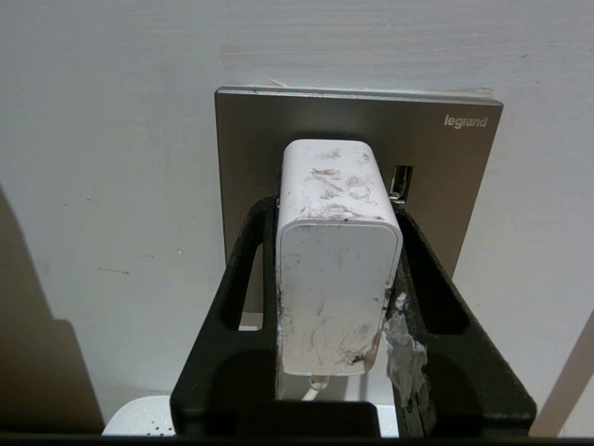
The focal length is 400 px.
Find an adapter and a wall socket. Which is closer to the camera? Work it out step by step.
Adapter: pixel (336, 261), depth: about 9.7 cm
Wall socket: pixel (440, 155), depth: about 13.2 cm
Comparison: 9.7 < 13.2
Closer: adapter
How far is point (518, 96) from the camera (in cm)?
12.9
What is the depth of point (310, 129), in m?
0.131
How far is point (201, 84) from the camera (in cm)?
13.6
